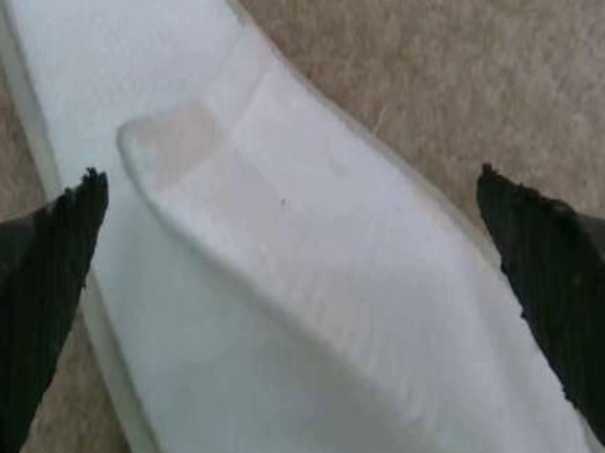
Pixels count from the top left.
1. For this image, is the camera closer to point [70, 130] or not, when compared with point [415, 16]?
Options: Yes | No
Yes
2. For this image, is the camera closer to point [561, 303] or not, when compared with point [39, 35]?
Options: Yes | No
Yes
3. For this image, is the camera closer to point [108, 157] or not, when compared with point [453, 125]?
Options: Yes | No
Yes
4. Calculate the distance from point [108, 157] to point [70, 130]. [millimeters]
16 mm
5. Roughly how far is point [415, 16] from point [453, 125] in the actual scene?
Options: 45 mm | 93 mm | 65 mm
45 mm
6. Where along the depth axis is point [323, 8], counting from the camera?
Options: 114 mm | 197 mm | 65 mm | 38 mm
197 mm
